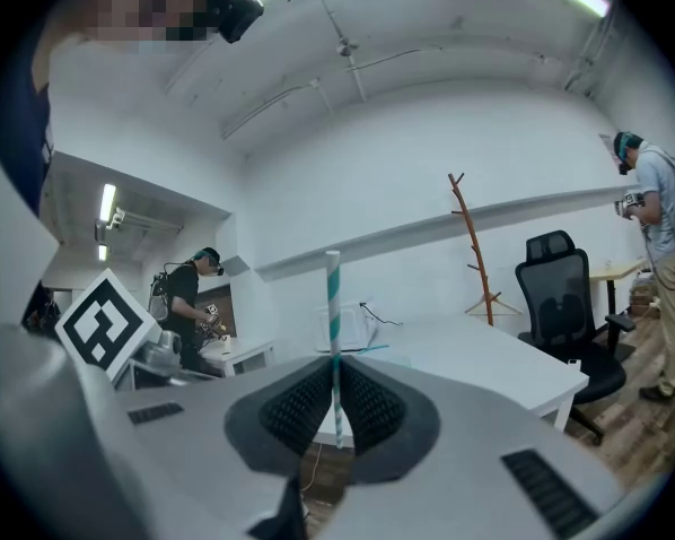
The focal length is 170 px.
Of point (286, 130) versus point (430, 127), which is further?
point (286, 130)

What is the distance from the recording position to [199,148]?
4.358ft

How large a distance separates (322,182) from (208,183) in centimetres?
123.6

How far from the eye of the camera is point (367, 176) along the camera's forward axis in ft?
4.578

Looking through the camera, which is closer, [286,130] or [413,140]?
[413,140]

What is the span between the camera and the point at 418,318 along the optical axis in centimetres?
129.4

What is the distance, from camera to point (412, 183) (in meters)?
1.262

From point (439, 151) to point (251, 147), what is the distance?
235.6 cm

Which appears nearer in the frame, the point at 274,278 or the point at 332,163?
the point at 332,163

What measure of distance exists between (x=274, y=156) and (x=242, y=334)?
2.173 metres

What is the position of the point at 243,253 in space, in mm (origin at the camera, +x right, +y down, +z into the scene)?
(-998, -176, 1660)

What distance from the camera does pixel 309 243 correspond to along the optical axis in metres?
1.522

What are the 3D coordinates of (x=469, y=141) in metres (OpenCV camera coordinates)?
(1.196, -1.160, 1.108)

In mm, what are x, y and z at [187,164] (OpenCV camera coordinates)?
(-1501, -1078, 1214)

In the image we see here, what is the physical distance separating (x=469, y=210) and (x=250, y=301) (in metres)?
2.216

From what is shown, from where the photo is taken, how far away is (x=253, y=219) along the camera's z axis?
1.805 meters

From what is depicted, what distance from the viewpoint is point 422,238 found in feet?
4.412

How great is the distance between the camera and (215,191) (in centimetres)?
151.2

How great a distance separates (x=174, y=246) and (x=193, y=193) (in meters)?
2.540

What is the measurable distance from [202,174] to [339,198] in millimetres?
1492

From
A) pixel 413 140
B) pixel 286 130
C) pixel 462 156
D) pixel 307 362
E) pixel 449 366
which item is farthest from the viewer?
pixel 286 130

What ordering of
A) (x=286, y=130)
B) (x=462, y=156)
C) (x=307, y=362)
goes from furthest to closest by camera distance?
(x=286, y=130)
(x=462, y=156)
(x=307, y=362)

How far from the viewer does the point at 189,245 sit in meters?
2.481
